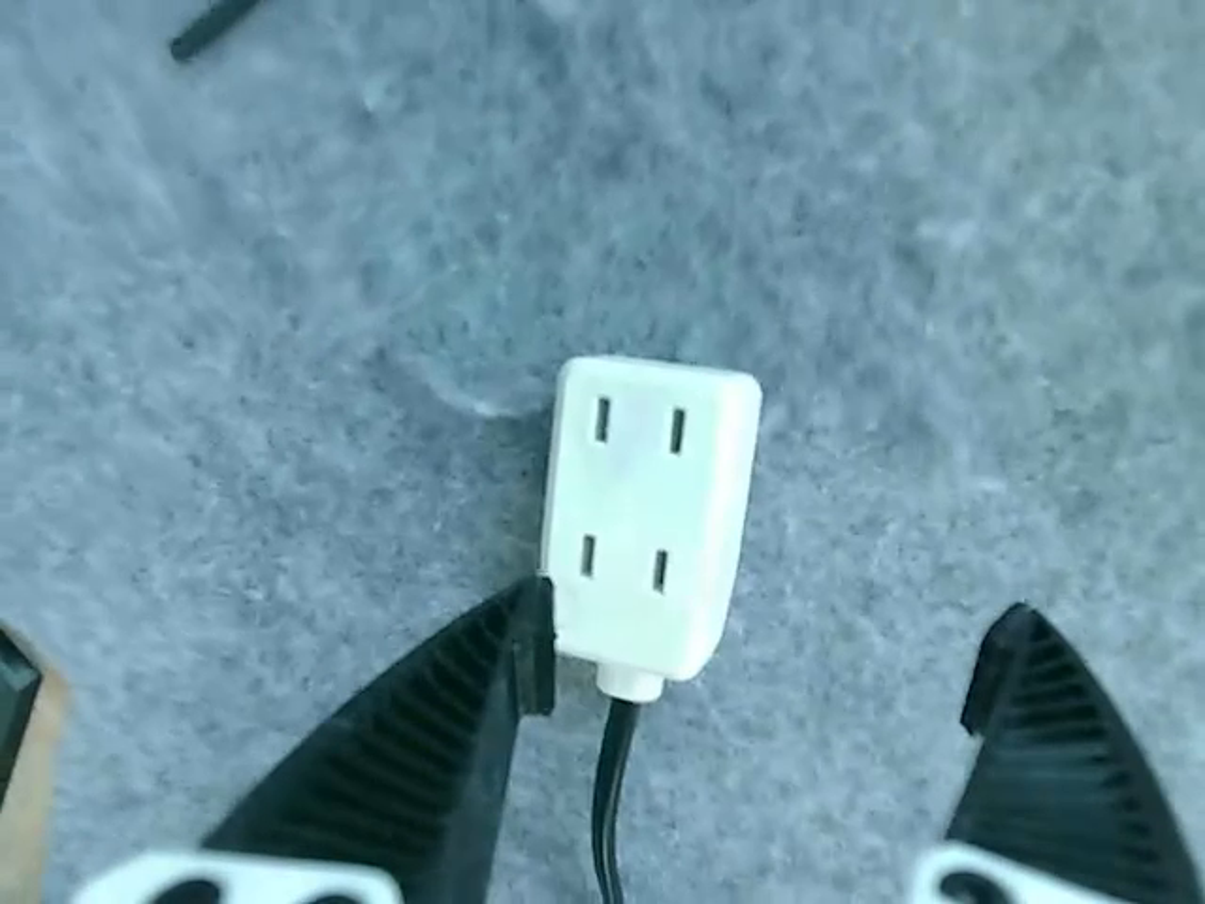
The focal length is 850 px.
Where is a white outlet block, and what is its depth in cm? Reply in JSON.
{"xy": [650, 511], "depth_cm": 13.2}
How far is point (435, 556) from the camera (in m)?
0.150
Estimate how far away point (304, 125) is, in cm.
13.8
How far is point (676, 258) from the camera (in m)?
0.141
